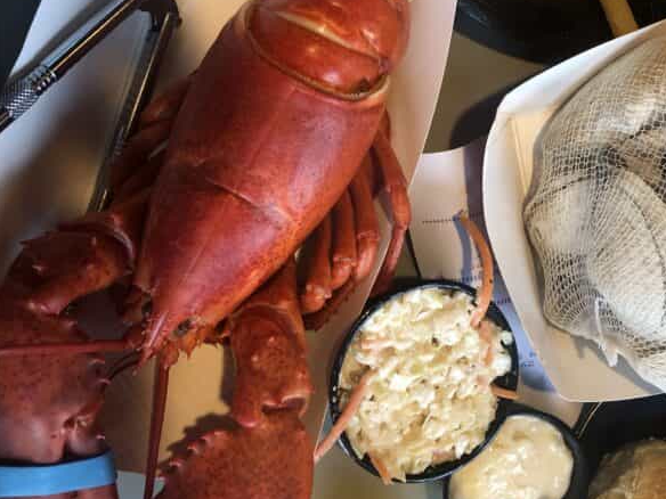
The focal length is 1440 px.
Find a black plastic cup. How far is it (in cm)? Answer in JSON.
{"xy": [500, 382], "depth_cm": 56.4}
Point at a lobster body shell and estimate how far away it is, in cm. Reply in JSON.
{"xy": [270, 132], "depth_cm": 53.1}
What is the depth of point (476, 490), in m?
0.569
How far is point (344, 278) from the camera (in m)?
0.546
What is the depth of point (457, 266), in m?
0.585
